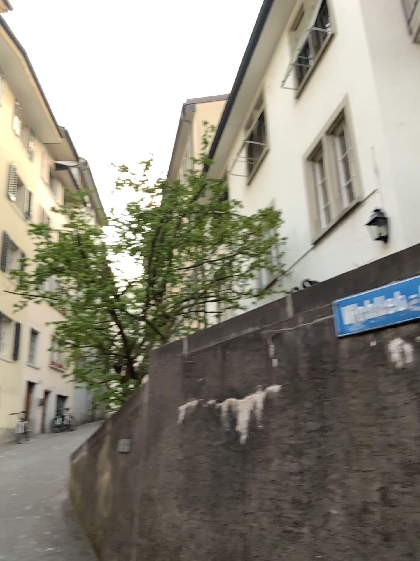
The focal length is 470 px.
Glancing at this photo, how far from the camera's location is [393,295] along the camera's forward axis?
2320 millimetres

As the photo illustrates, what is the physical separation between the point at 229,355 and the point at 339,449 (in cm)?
113

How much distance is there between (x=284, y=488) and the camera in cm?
263

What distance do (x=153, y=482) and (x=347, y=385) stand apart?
6.88 ft

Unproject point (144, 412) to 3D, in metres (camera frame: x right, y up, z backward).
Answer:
(-0.60, -1.19, -4.23)

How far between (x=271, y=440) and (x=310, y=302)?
856 mm

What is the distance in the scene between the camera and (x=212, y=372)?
3484mm

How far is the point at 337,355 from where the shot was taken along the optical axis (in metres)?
2.56

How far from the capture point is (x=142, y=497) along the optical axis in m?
3.91

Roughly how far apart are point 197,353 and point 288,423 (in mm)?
1153

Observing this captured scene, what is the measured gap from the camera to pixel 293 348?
2.85m

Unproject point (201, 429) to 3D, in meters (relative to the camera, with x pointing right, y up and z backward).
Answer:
(-0.07, -1.09, -3.42)

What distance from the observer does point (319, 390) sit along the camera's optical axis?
8.55 feet

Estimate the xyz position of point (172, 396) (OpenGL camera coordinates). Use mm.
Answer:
(-313, -966, -3865)

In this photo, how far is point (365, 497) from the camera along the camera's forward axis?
7.29 ft

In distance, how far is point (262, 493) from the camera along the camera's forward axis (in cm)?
276
